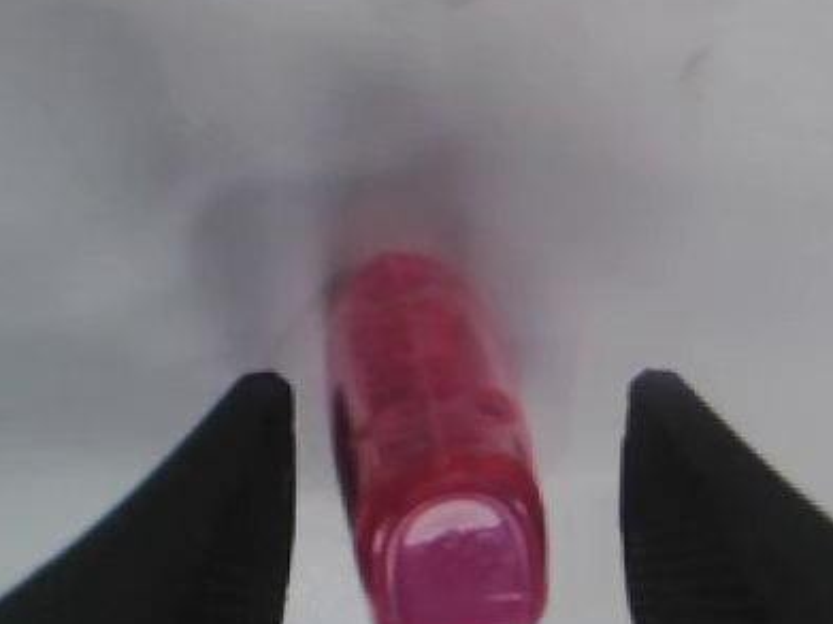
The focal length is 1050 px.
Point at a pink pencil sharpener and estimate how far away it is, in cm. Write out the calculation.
Pixel: (429, 441)
Edge pixels: (337, 468), (527, 426)
Apparent size = sqrt((527 - 337)^2 + (468 - 426)^2) = 195 px
Physical size: about 2.0 cm
Distance = focal length * physical size / apparent size = 1050 * 2.0 / 195 = 10.8 cm
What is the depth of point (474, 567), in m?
0.099
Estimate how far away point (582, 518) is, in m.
0.149
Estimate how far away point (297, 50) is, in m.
0.110
